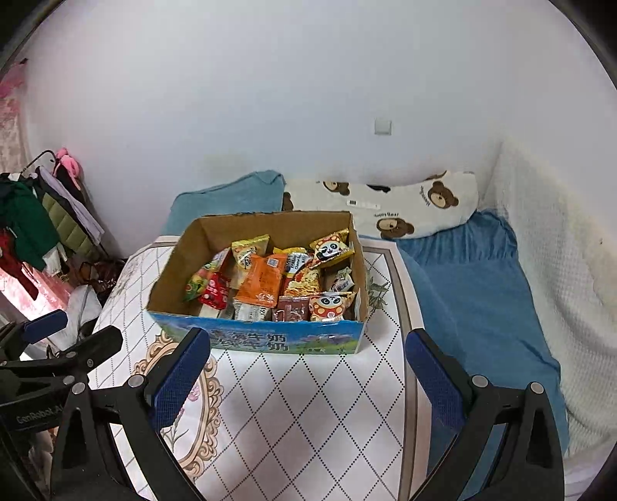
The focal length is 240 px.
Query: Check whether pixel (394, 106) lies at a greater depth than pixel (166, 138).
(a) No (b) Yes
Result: (a) No
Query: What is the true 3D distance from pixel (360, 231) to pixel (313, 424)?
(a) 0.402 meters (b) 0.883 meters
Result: (b) 0.883 meters
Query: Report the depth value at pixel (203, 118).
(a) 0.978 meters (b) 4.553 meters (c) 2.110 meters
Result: (a) 0.978 meters
